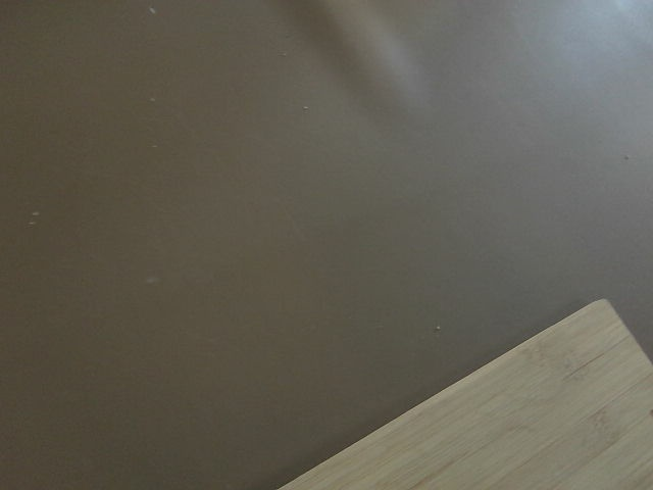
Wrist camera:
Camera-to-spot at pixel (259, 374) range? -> ~0.325 metres
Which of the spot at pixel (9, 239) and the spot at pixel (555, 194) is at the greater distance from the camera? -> the spot at pixel (555, 194)
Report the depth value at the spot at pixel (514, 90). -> ~0.467 metres
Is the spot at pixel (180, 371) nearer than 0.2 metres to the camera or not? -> nope
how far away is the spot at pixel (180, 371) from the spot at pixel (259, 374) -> ~0.053 metres
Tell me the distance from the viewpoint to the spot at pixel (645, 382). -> ~0.357 metres
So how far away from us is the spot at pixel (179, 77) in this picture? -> ~0.399 metres
